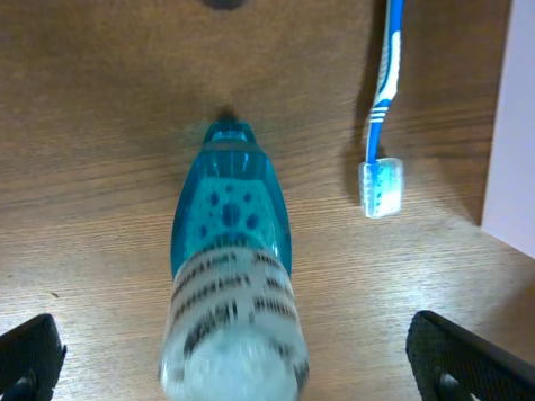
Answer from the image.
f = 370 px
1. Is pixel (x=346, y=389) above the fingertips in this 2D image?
no
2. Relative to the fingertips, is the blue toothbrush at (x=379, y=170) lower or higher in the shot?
higher
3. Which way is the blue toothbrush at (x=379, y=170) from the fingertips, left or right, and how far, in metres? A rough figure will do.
0.09 m to the right
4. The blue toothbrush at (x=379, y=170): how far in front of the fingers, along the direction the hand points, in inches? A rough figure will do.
6 in
